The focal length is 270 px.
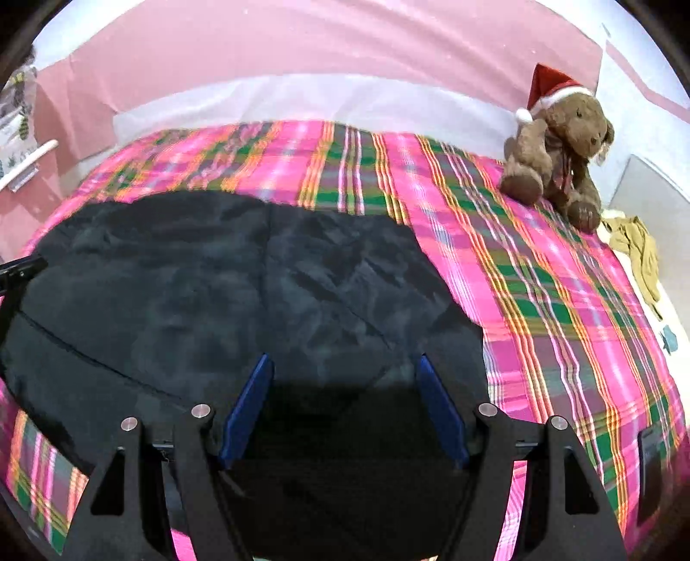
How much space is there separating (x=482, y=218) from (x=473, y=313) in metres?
0.237

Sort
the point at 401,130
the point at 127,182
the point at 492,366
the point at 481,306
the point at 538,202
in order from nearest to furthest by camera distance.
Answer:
1. the point at 492,366
2. the point at 481,306
3. the point at 127,182
4. the point at 538,202
5. the point at 401,130

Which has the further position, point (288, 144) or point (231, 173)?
point (288, 144)

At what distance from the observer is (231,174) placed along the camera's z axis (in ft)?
1.406

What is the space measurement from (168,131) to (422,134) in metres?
0.784

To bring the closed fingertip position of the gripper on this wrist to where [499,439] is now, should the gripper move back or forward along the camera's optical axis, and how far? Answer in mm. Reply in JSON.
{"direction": "back", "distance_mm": 75}

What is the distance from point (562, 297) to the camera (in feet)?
0.937

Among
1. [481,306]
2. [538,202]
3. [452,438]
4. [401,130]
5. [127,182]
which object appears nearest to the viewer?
[452,438]

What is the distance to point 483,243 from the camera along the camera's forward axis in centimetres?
35.3

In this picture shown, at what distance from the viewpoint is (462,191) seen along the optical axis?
0.468 meters

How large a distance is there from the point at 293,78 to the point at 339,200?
477mm

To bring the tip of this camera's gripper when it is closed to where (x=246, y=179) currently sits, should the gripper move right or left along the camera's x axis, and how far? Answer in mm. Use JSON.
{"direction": "left", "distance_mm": 170}

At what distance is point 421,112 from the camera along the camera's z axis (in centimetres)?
58.7

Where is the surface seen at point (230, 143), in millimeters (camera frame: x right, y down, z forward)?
(-264, -345, 516)

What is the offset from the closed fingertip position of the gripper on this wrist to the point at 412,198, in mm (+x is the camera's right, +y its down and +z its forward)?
(116, -190, 290)

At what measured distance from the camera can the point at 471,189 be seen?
0.482 m

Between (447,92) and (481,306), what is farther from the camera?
(447,92)

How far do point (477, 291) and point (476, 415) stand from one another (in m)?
0.247

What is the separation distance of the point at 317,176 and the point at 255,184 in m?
0.108

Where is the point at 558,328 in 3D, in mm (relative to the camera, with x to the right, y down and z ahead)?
(269, 48, 248)

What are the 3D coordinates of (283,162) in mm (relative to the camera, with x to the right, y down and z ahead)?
(-114, -246, 464)

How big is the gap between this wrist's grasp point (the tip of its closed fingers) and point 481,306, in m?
0.206

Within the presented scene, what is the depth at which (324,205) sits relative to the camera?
0.375 metres

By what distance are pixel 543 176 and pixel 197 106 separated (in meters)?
0.967

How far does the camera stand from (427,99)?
55.8 centimetres

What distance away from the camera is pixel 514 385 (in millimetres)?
198

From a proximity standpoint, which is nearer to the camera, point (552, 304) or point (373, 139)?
point (552, 304)
